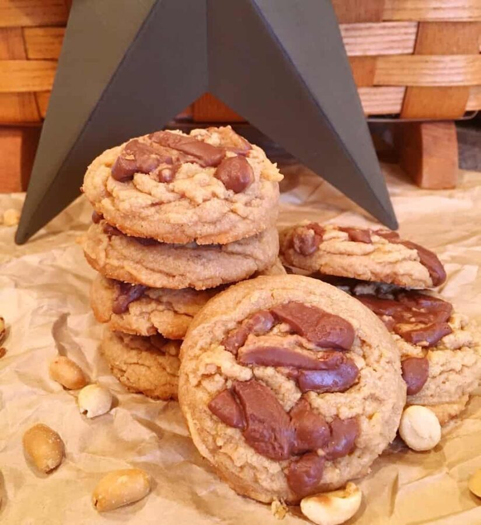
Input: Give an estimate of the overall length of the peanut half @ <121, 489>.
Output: 1.9 cm
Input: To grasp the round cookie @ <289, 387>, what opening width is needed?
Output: 6.8 cm
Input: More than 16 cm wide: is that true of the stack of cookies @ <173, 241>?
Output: no
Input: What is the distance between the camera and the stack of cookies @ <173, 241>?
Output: 28.6 cm
